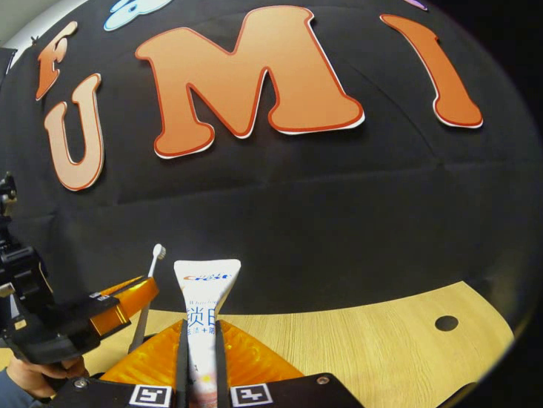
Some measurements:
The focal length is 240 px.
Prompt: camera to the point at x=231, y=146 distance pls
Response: 0.361 meters

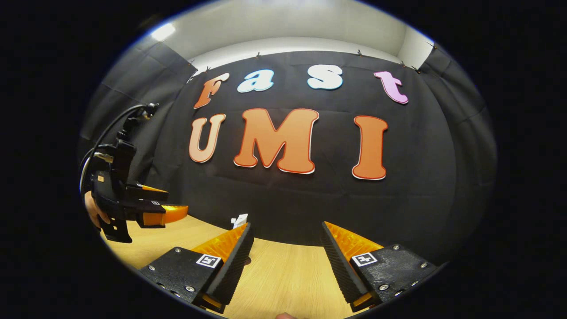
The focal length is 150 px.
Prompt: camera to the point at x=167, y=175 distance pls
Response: 0.698 meters

